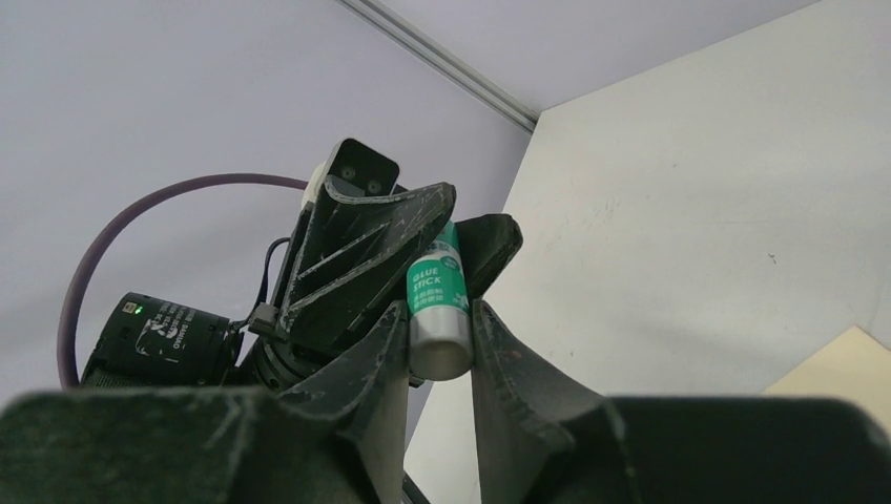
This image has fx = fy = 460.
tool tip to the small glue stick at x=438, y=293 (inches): 0.4
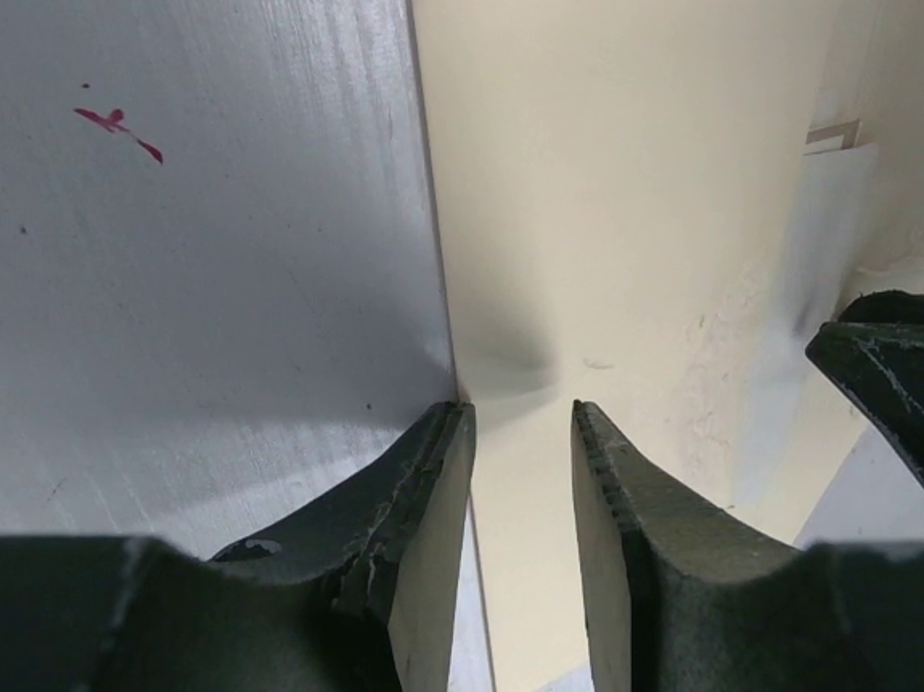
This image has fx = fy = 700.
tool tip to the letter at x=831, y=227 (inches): 4.0
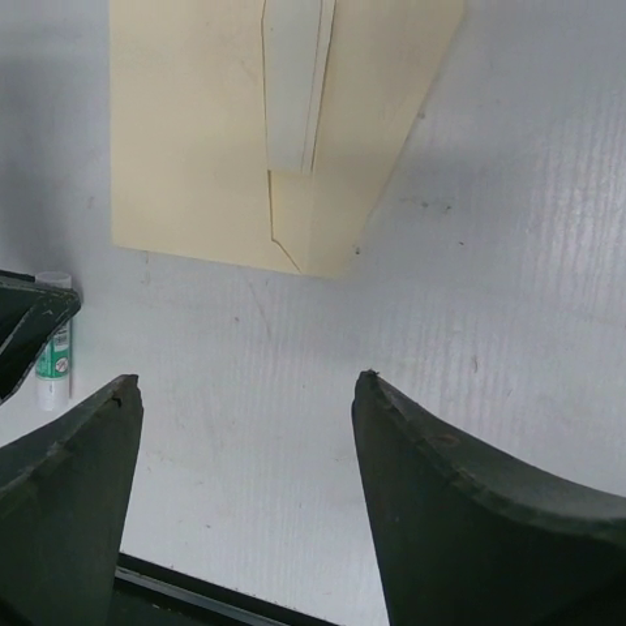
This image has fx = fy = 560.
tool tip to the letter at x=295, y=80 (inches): 6.2
